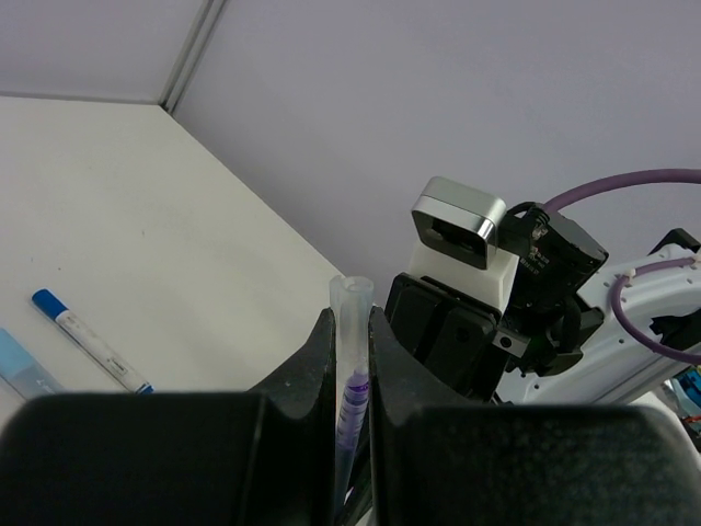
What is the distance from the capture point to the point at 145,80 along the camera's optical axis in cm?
80.7

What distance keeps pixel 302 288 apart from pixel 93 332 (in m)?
0.329

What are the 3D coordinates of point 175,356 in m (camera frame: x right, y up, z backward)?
(-0.193, -0.098, -0.456)

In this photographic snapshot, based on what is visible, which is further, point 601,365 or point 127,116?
point 127,116

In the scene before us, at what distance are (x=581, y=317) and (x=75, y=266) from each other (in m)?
0.497

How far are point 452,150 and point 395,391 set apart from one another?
0.714 metres

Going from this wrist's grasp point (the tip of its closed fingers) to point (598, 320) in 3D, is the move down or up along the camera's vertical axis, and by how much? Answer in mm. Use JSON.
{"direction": "down", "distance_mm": 27}

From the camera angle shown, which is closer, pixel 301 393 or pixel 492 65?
pixel 301 393

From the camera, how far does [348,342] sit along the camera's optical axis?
15.9 cm

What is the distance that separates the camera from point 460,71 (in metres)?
0.698

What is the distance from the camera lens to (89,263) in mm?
473

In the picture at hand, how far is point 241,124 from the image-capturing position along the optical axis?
0.860 meters

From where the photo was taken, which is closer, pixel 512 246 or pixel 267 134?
pixel 512 246

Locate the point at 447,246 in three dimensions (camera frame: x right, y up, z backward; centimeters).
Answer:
(4.8, 1.0, -22.8)

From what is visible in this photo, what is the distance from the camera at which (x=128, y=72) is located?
764 mm

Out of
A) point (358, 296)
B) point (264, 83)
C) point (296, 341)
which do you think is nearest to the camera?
point (358, 296)

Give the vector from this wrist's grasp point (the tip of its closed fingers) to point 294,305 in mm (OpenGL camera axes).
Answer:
(-92, -41, -495)

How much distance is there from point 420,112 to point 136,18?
1.623 feet

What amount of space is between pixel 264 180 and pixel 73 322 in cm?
53.5

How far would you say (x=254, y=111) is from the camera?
84.1 cm

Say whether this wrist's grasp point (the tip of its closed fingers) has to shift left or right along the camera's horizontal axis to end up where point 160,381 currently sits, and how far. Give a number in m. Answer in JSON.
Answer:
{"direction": "left", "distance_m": 0.194}

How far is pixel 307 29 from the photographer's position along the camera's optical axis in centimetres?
76.1

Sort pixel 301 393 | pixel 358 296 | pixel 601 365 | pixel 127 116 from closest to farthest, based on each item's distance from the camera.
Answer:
pixel 301 393
pixel 358 296
pixel 601 365
pixel 127 116

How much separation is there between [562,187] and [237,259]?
1.745ft

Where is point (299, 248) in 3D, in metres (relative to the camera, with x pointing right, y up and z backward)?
(-0.103, 0.031, -0.774)

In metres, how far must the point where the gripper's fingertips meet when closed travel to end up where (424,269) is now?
0.106

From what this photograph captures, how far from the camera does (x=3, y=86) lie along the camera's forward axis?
0.606 metres
